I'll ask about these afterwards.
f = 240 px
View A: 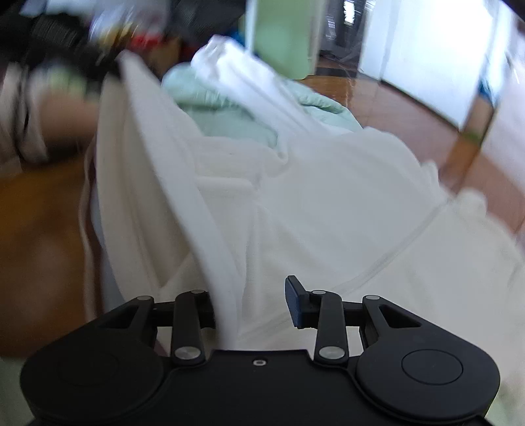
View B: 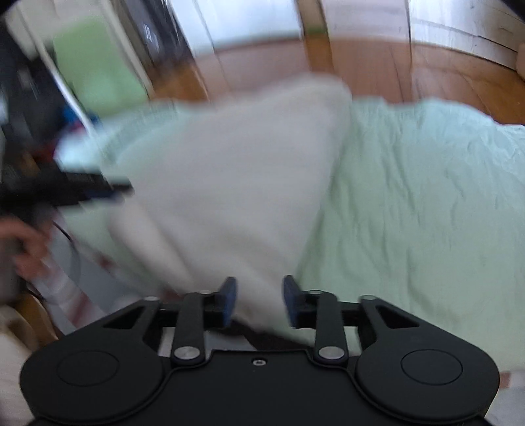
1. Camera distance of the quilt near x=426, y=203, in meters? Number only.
0.266
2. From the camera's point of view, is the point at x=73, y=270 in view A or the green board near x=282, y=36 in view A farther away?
green board near x=282, y=36 in view A
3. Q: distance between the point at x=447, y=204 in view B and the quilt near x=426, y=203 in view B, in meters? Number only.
0.033
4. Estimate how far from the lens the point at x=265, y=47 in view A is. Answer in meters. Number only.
0.803
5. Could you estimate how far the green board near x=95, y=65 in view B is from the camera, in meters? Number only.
0.734
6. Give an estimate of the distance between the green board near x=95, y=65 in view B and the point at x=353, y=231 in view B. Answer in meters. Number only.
1.209
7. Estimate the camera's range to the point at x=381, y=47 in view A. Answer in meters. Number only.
1.246
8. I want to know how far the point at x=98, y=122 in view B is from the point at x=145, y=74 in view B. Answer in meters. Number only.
0.529
